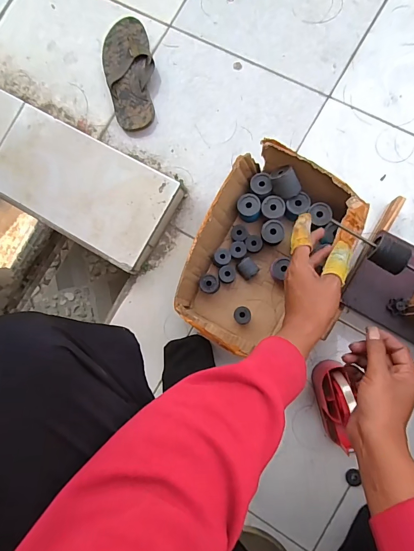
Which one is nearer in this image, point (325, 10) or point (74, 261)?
point (325, 10)

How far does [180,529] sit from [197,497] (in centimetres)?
3.4

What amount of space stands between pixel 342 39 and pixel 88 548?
941 millimetres

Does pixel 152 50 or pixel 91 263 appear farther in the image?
pixel 91 263

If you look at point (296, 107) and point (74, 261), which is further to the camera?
point (74, 261)

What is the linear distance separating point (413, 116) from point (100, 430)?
797 mm

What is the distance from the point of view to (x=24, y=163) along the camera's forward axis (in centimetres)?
77.5

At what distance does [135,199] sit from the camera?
73.7cm

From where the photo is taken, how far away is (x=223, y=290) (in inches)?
28.68

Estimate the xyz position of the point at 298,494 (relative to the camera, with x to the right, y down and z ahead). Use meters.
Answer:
(0.174, 0.417, 0.684)

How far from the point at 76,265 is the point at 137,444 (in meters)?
0.73

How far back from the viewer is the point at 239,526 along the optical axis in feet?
1.00

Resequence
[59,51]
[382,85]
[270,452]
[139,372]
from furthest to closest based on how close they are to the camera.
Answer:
[59,51]
[382,85]
[139,372]
[270,452]

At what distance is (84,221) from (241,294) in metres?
0.35

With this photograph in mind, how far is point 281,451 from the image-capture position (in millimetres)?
701

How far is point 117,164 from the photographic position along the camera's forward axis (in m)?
0.75

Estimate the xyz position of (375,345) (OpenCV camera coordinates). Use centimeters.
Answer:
(22.0, 9.3, 47.3)

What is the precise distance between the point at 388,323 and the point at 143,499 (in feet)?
1.71

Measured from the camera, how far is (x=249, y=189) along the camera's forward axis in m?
0.71

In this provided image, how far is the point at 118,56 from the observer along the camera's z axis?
31.99 inches

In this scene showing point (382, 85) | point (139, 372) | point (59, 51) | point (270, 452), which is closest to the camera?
point (270, 452)

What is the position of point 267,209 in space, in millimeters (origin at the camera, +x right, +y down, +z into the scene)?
(116, -126, 690)

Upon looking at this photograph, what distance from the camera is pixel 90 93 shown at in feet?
2.73
